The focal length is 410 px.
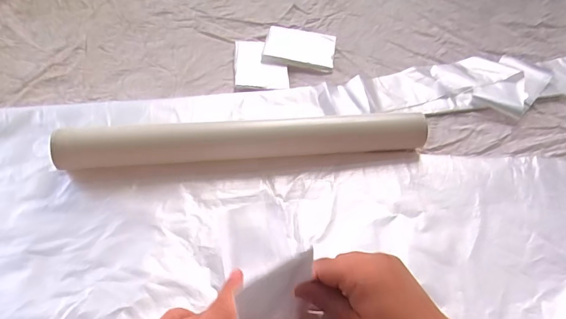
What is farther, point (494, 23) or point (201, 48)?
point (494, 23)

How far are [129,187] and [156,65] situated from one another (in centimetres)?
18.3

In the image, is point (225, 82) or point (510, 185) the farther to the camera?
point (225, 82)

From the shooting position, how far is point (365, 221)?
1.276 feet

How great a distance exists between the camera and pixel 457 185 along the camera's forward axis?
0.415 meters

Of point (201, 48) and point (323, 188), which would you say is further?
point (201, 48)

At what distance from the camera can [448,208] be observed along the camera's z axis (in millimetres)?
402

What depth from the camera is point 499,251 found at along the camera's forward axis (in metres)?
0.378

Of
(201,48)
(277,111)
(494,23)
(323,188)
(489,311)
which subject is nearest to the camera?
(489,311)

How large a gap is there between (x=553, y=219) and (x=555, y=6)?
412mm

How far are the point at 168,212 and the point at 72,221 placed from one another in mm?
84

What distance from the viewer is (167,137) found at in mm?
407

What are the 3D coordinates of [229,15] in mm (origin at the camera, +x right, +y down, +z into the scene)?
(-75, -199, 571)

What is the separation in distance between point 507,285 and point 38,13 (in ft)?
2.068

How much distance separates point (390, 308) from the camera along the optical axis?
11.29 inches

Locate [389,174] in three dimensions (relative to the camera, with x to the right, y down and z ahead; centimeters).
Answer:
(10.8, 1.6, 41.9)

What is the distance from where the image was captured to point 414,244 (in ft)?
1.247

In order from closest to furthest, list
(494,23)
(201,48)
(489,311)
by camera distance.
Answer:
1. (489,311)
2. (201,48)
3. (494,23)

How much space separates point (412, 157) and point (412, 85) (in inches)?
4.35

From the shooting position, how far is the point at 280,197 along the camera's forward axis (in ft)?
1.307

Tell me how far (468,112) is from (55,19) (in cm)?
53.2

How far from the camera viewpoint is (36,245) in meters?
0.353

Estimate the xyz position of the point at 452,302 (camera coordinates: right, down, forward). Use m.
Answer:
(0.143, 0.120, 0.347)
